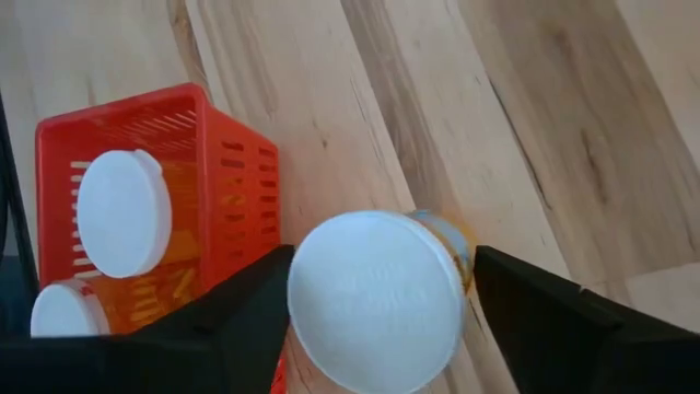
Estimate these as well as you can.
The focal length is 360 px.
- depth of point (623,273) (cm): 11.5
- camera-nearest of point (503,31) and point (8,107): point (503,31)
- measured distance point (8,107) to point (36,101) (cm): 4.8
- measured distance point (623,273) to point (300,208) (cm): 12.9
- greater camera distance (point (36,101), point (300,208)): point (36,101)
